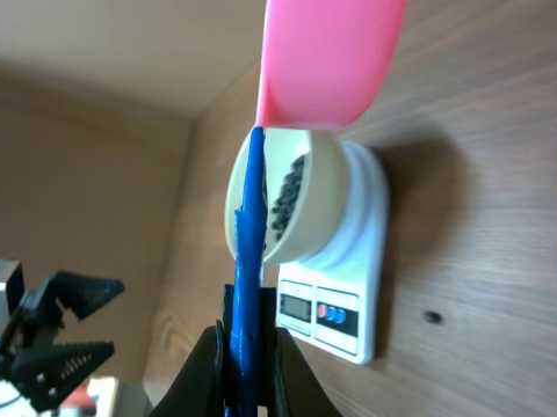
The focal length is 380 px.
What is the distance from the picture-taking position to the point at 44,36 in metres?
0.766

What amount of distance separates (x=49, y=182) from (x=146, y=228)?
0.287 meters

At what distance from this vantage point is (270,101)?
0.121 m

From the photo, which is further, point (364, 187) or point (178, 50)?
point (178, 50)

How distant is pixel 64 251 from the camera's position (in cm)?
97.6

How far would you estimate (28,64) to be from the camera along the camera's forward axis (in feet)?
2.938

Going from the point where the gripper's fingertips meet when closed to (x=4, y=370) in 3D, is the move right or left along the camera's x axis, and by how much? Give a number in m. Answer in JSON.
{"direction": "left", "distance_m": 0.236}

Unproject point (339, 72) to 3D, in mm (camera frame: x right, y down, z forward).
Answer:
(19, -42, 118)

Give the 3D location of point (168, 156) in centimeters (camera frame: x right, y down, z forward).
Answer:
(-32.9, -15.4, 110.3)

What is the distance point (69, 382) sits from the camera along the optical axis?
0.327 metres

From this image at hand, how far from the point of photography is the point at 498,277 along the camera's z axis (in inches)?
10.59

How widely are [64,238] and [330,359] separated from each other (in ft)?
2.837

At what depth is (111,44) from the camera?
76.5 centimetres

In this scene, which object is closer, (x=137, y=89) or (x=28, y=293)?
(x=28, y=293)

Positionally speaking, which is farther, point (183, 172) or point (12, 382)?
point (183, 172)

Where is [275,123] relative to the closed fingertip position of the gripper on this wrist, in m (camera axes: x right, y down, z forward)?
(0.007, -0.063, 0.031)

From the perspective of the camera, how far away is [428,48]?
1.203 feet

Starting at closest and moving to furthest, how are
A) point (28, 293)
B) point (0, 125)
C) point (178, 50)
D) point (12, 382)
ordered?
point (12, 382)
point (28, 293)
point (178, 50)
point (0, 125)

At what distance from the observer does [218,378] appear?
71 mm

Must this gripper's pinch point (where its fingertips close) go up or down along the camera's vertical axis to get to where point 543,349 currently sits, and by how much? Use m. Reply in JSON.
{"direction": "down", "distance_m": 0.050}

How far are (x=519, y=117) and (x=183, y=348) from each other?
73.3cm

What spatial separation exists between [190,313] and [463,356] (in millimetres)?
625

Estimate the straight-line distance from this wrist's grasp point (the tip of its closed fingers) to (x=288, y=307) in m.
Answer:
0.361

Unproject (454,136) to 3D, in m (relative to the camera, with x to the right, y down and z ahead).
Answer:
(0.145, -0.060, 0.322)

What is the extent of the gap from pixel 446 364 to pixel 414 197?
13.8cm

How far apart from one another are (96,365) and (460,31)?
1.449 ft

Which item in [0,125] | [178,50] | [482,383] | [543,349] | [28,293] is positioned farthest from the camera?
[0,125]
